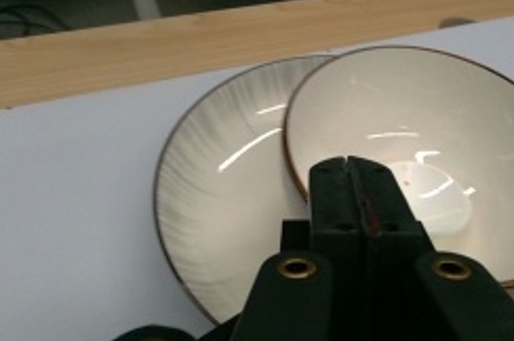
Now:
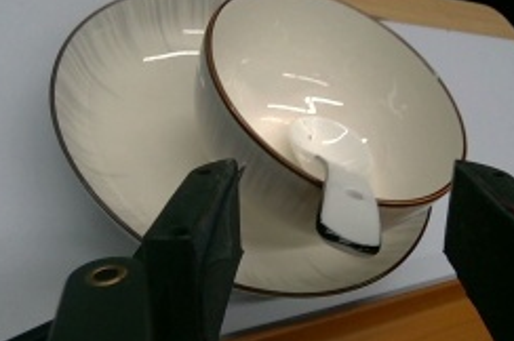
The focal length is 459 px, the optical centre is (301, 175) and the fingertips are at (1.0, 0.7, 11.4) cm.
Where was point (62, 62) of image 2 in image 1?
[159, 183]
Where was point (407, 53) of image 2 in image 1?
[508, 88]
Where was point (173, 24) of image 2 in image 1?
[252, 105]
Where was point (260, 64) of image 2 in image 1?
[343, 133]
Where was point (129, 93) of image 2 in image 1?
[224, 186]
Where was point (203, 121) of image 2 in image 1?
[292, 200]
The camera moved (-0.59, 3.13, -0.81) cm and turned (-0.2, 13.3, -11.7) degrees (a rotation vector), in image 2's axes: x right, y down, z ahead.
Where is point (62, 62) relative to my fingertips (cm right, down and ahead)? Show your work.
In image 1: (159, 183)
Lens distortion: small
Without the rotation = (159, 183) rotated by (0.2, -13.3, 11.7) degrees = (33, 138)
Disparity in y = 138 - 62 = 76 px
Pixels from centre = 138 - 175 = -37 px
Depth = (focal length * move down - pixels from centre * move ahead) / disparity = (459 * 3.13 - (-37) * (-0.81)) / 76 = (1436.67 - 29.97) / 76 = 1406.7 / 76 = 18.5 cm
Right of the camera = (x - centre x) * depth / focal length = (62 - 301) * 18.5 / 459 = -9.6 cm
Down from the camera = (y - centre y) * depth / focal length = (62 - 175) * 18.5 / 459 = -4.6 cm
Offset = (right, down, depth) - fingertips = (-9.6, -4.6, 18.5) - (1.0, 0.7, 11.4) = (-10.6, -5.3, 7.1) cm
Would the fingertips close on that exact spot? no
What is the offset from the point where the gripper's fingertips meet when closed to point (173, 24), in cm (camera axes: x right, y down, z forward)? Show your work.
In image 1: (252, 105)
Lens distortion: small
Without the rotation = (252, 105) rotated by (0.2, -13.3, 11.7) degrees = (157, 80)
Disparity in y = 80 - 24 = 56 px
Pixels from centre = 80 - 175 = -95 px
Depth = (focal length * move down - pixels from centre * move ahead) / disparity = (459 * 3.13 - (-95) * (-0.81)) / 56 = (1436.67 - 76.95) / 56 = 1359.72 / 56 = 24.3 cm
Right of the camera = (x - centre x) * depth / focal length = (173 - 301) * 24.3 / 459 = -6.8 cm
Down from the camera = (y - centre y) * depth / focal length = (24 - 175) * 24.3 / 459 = -8.0 cm
Offset = (right, down, depth) - fingertips = (-6.8, -8.0, 24.3) - (1.0, 0.7, 11.4) = (-7.8, -8.7, 12.9) cm
Would the fingertips close on that exact spot? no
